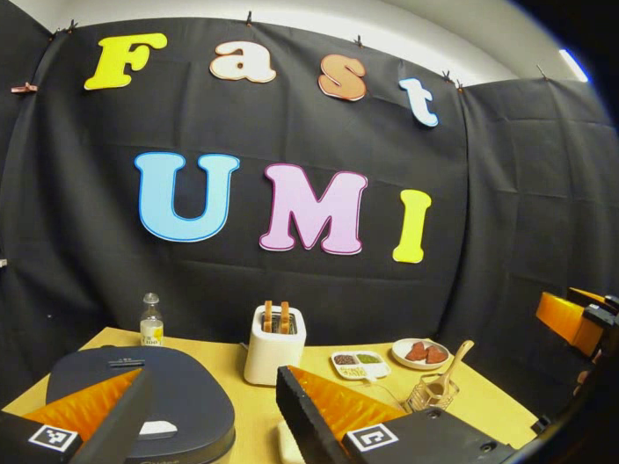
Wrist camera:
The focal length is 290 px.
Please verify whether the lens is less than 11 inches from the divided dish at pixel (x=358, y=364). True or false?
false
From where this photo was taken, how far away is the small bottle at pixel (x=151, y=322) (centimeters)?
It's about 58.8 centimeters away.
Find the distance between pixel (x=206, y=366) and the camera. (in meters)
Its depth is about 0.604 meters.
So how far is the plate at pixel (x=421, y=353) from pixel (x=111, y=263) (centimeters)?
About 103.8 centimeters, straight-line.
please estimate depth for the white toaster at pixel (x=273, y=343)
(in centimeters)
Approximately 55.5 centimeters.
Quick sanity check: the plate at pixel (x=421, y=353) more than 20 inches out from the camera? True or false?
true
